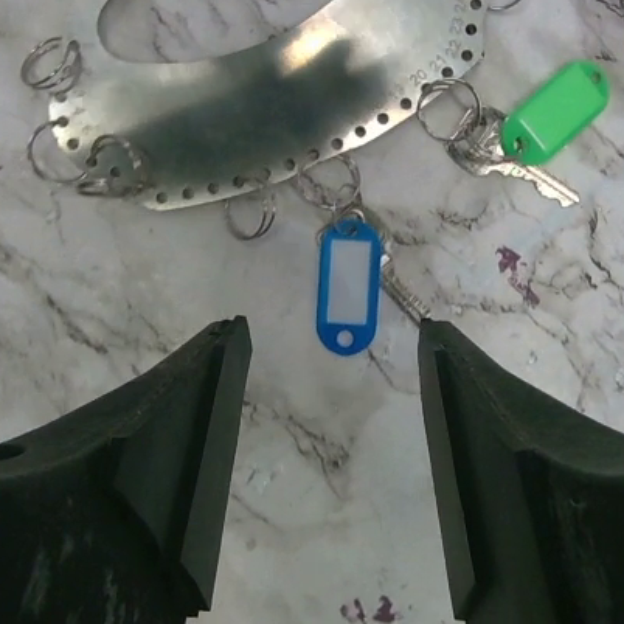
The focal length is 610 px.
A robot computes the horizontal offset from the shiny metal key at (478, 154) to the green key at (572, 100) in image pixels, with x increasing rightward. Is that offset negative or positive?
Positive
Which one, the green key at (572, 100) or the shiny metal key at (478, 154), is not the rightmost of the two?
The shiny metal key
